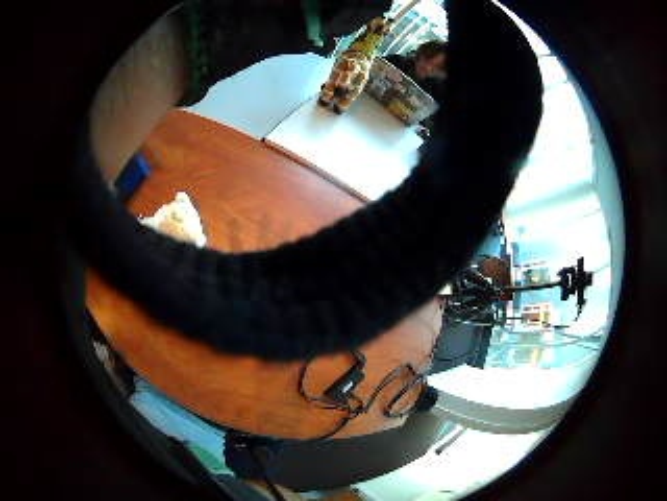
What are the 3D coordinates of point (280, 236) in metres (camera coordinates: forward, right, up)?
(0.274, -0.105, 0.008)

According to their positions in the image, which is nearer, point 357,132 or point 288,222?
point 288,222

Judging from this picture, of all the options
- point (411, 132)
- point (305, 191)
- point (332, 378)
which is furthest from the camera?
point (411, 132)

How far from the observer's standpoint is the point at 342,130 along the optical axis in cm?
37.6

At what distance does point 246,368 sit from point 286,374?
6.5 cm

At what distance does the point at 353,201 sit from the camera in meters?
0.355

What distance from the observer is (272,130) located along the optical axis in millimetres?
316

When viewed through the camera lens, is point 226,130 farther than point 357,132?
No

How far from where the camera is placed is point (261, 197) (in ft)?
0.901

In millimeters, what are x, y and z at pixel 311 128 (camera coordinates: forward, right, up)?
(339, -68, 285)

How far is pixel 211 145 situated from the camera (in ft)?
0.810

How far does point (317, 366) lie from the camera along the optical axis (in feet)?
0.728

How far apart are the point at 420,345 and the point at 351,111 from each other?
72.3cm

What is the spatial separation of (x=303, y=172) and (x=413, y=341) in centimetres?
48.7

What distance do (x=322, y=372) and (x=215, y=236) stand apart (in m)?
0.298

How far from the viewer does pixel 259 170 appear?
0.930 feet

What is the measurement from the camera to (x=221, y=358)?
0.166m

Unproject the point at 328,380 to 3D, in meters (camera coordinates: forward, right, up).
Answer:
(0.220, -0.018, -0.249)

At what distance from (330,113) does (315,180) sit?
24.5cm

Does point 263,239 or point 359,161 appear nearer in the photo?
point 263,239

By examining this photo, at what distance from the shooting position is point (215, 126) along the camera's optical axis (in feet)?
0.841

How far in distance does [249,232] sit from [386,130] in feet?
1.744

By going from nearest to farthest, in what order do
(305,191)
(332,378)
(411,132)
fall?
(332,378) < (305,191) < (411,132)
